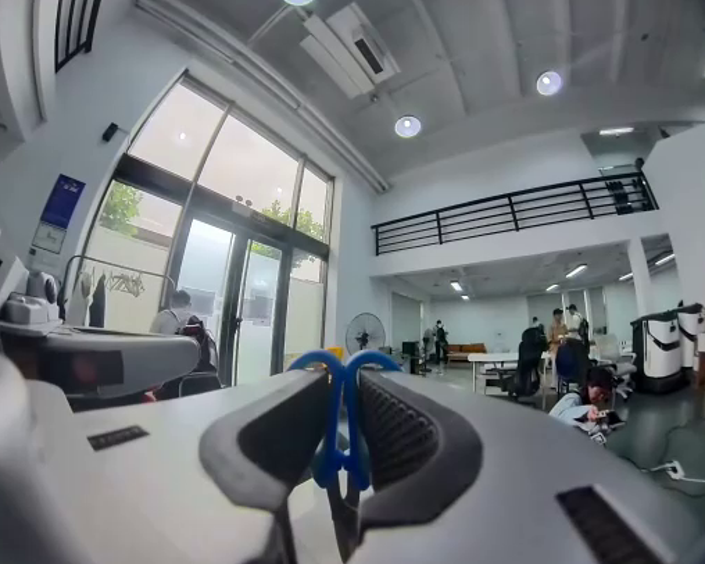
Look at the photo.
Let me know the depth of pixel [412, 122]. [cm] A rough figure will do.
328 centimetres
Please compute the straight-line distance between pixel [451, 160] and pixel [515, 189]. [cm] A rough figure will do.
156 centimetres
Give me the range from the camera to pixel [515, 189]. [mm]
3177 millimetres
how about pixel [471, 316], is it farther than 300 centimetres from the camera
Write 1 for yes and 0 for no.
1
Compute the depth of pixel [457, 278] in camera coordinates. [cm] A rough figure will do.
473 centimetres
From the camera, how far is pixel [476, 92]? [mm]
3089 millimetres
